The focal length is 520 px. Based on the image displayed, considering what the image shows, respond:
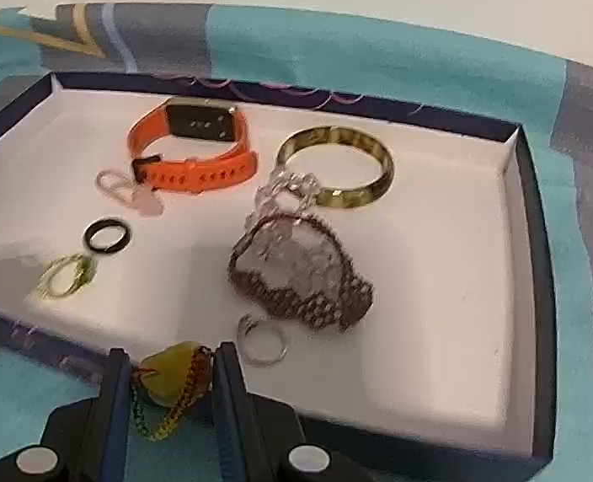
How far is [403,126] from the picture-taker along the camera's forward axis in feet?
0.910

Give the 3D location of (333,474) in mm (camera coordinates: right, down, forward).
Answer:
(8, 38, 78)

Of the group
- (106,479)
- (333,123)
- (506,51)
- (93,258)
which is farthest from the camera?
(506,51)

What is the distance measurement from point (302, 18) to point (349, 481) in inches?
12.71

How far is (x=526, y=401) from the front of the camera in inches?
6.52

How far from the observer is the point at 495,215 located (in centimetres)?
25.3

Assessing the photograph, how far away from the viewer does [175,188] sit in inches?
9.97

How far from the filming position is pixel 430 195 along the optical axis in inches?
10.27

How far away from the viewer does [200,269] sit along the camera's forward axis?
0.222 meters

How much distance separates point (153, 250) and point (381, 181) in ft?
0.378

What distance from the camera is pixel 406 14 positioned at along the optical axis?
32.5 cm

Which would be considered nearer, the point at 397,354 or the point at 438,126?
the point at 397,354

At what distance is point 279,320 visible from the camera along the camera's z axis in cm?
20.3

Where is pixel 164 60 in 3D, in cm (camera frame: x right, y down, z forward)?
(-9.7, -14.1, 37.3)

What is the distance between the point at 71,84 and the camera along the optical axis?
0.310 meters

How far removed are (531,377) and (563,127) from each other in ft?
0.709

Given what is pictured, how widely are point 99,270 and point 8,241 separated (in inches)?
2.30

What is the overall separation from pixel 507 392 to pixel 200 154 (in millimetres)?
198

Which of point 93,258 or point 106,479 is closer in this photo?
point 106,479

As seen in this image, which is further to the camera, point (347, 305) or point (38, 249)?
point (38, 249)

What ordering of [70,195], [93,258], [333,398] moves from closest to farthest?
[333,398], [93,258], [70,195]

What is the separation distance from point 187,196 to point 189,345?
0.472 feet

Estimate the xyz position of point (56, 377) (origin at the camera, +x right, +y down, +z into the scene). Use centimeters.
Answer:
(-9.1, 5.4, 17.8)
